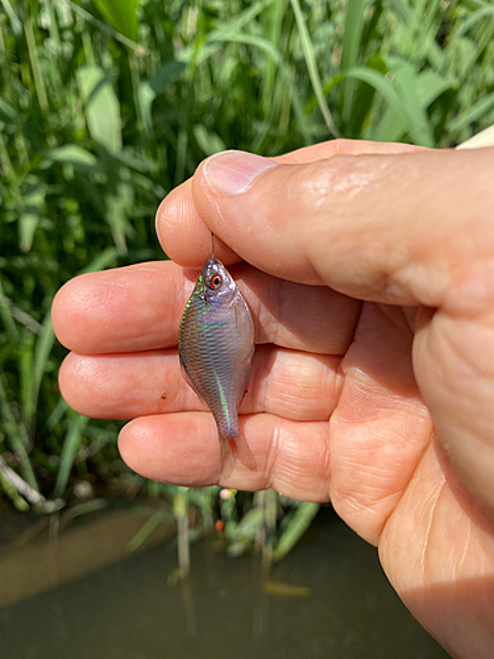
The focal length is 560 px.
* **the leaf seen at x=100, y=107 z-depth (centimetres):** 38
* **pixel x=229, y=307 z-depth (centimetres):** 35
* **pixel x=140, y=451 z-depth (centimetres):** 41
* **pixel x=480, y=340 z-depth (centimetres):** 27
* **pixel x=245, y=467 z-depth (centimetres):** 42
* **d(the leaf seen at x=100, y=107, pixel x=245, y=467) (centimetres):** 28
